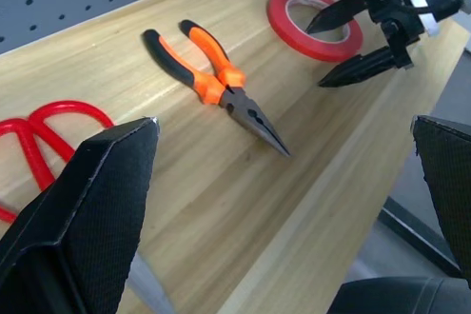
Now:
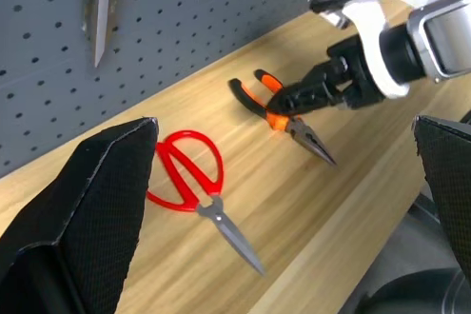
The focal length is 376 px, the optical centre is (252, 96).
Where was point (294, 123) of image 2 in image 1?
[232, 94]
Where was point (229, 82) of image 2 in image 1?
[143, 34]
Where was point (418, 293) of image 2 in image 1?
[373, 305]
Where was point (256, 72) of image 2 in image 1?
[182, 24]
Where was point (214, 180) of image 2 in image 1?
hidden
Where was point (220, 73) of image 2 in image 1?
[131, 22]
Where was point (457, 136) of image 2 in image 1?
on the gripper
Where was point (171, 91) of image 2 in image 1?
[53, 42]
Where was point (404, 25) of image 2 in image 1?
moved
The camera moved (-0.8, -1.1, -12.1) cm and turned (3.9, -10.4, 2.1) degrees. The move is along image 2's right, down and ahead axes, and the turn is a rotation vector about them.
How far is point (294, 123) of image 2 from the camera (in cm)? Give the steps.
Same point in image 1: (232, 94)
Lens distortion: small
With the camera's turn undone = (232, 94) rotated by (-3.9, 10.4, -2.1) degrees = (301, 119)
Disparity in x = 301 - 294 = 7 px, too small to triangulate
Depth ≈ 42.3 cm
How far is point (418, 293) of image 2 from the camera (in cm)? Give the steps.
Same point in image 1: (373, 305)
Lens distortion: small
With the camera's turn undone = (373, 305) rotated by (-3.9, 10.4, -2.1) degrees = (471, 353)
Disparity in y = 353 - 293 = 60 px
Pixels from centre = 353 - 96 = 257 px
Depth = (focal length · move down - pixels from centre · move ahead) / disparity = (376 · (-1.1) - 257 · (-12.1)) / 60 = (-413.6 - (-3109.7)) / 60 = 2696.1 / 60 = 44.9 cm
